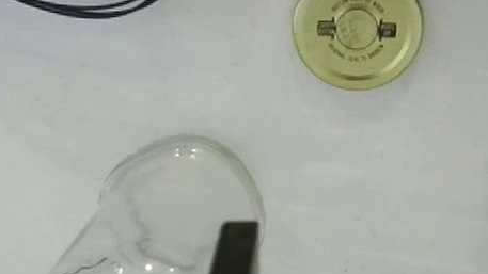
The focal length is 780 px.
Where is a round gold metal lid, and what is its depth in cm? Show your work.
Position in the image: (358, 13)
Endpoints: (294, 25), (422, 25)
Size in pixels = 422 - 294 = 128 px
Actual size: about 6.6 cm
Distance from the camera = focal length * actual size / size in pixels = 780 * 6.6 / 128 = 40.2 cm
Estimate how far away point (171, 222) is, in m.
0.423
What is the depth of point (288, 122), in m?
0.433
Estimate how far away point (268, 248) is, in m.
0.467
